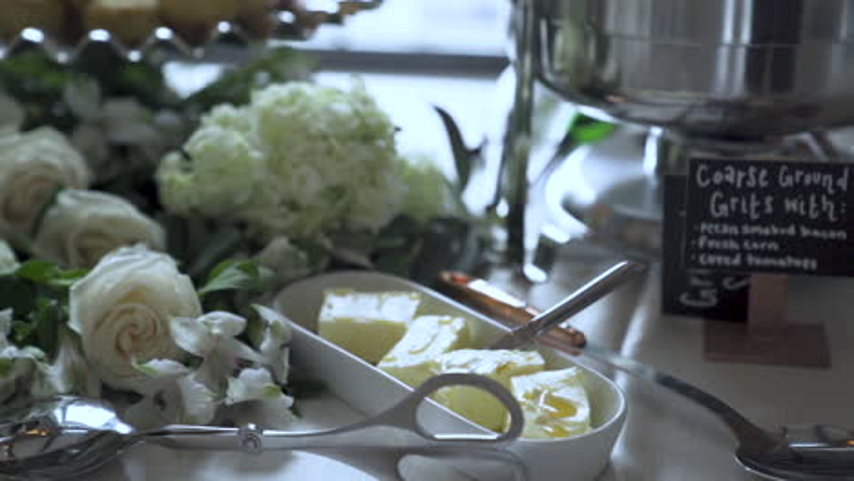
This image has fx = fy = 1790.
1. Work out how far the white rose seen at (130,314) is from the camera's viewpoint. [millimeters] A rough figure will do.
1050
2. Work out how far the yellow butter seen at (488,368) is from the camera's viewpoint. [millimeters] A rough figure will do.
1023
3. Work out how far the white hydrangea is from the camera's viewpoint. [millimeters] A rough figure will do.
1188
4. Work out how far the wooden sign stand is from the camera's viewpoint. [millimeters] A rough figure will do.
1167
5. Work out how far the silver serving utensil seen at (570,305) is from the camera's viewpoint. [millimeters] A rough figure will do.
1084
6. Give me the width of the white rose seen at (130,314), please. [millimeters] A rough figure will do.
81
